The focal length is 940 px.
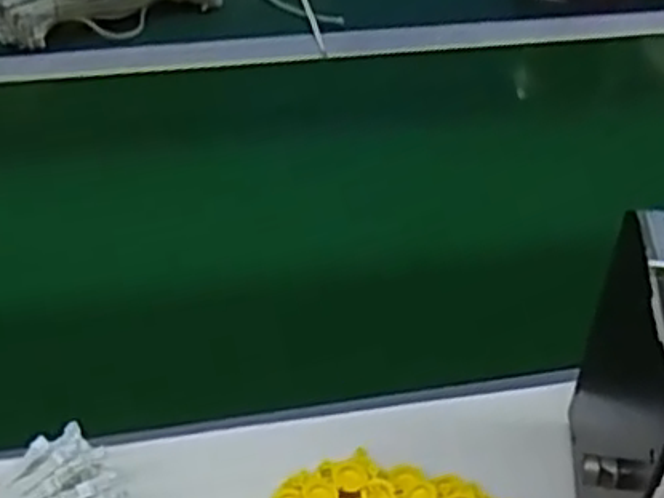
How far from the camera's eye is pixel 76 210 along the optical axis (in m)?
0.97

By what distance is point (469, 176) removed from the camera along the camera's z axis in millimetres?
1042

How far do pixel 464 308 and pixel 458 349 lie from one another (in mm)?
47

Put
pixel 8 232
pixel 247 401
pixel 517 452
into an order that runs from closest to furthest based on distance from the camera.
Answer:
1. pixel 517 452
2. pixel 8 232
3. pixel 247 401

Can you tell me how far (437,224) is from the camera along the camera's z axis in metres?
1.05

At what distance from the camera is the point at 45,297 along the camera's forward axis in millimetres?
944

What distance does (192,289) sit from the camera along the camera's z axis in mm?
1017

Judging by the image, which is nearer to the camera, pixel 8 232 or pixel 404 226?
pixel 8 232

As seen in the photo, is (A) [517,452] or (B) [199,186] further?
(B) [199,186]

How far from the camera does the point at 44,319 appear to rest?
941 millimetres

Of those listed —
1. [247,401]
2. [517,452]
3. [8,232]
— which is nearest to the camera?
[517,452]

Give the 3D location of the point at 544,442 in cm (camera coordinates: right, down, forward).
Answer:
(12.7, 11.6, 57.1)

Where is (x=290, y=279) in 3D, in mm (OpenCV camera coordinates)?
(-46, 34, 1044)

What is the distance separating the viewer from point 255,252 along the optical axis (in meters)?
1.03

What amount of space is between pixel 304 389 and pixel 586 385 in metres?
0.59

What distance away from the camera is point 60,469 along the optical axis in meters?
0.43

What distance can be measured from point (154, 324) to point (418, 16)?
1.423ft

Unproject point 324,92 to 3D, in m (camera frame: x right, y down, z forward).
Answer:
(-0.009, -0.171, 1.024)

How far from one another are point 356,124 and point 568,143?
0.759 feet

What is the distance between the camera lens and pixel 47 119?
951mm

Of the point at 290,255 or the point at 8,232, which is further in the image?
the point at 290,255

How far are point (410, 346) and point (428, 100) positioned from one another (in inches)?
10.82

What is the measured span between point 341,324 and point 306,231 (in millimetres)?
110
